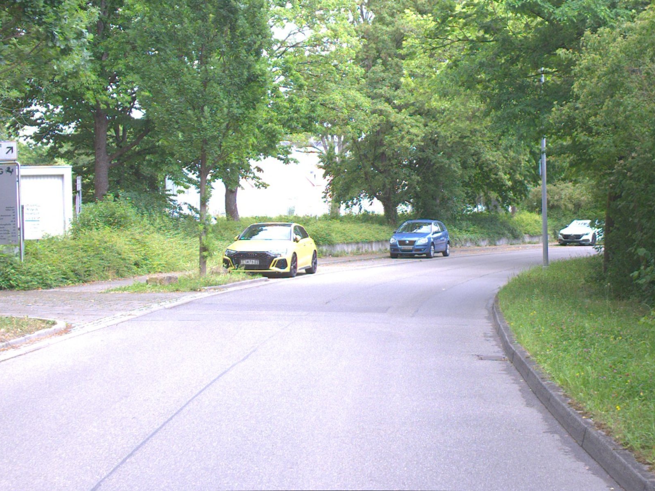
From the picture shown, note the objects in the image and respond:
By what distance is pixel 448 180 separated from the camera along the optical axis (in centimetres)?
6532

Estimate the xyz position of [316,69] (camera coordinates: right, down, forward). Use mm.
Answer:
(-434, -7054, 56563)

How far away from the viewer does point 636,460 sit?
8.40 meters

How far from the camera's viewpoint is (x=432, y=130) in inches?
2286

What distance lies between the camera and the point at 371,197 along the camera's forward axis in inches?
2877

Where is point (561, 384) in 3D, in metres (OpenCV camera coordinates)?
(2.00, 1.19, 12.02)

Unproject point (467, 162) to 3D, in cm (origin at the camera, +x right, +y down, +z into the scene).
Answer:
(611, -362, 6125)

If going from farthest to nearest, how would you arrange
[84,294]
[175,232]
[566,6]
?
[175,232]
[84,294]
[566,6]

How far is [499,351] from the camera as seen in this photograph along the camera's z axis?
57.0ft

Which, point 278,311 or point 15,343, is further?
point 278,311

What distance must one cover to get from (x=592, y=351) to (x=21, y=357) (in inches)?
245

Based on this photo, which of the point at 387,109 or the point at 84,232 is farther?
the point at 387,109

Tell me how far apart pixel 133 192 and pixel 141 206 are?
223 centimetres

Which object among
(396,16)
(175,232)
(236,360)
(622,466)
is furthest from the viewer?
(396,16)

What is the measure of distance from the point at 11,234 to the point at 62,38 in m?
14.0

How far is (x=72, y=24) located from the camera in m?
17.2

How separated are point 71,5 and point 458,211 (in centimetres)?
4923

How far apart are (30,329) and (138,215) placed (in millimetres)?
20946

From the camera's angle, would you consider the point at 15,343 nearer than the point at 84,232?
Yes

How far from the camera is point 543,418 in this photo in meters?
11.3

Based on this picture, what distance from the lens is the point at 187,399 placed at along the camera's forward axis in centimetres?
1213

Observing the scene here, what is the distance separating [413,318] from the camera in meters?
22.7

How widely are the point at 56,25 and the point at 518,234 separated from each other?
5719 centimetres
